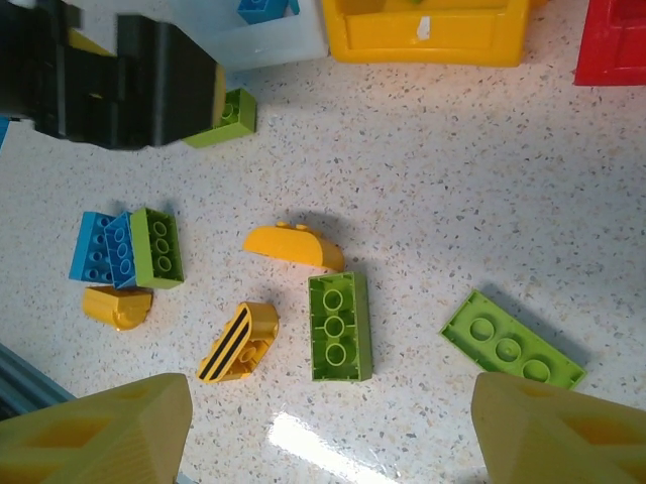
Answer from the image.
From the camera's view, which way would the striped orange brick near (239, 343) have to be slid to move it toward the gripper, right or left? right
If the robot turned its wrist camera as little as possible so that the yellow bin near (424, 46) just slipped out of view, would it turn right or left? left
